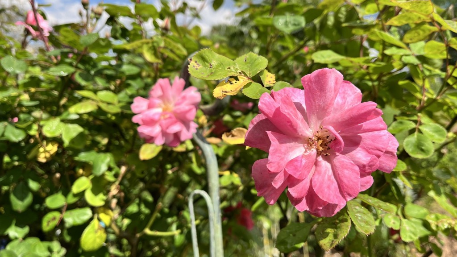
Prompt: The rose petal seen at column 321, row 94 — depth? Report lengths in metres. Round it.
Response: I'd estimate 0.17 metres.

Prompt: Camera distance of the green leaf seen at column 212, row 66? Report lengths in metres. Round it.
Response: I'd say 0.19 metres.

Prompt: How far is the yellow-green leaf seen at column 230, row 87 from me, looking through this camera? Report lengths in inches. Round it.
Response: Somewhere near 7 inches.

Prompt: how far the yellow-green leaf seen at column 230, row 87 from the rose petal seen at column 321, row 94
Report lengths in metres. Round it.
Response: The distance is about 0.05 metres.

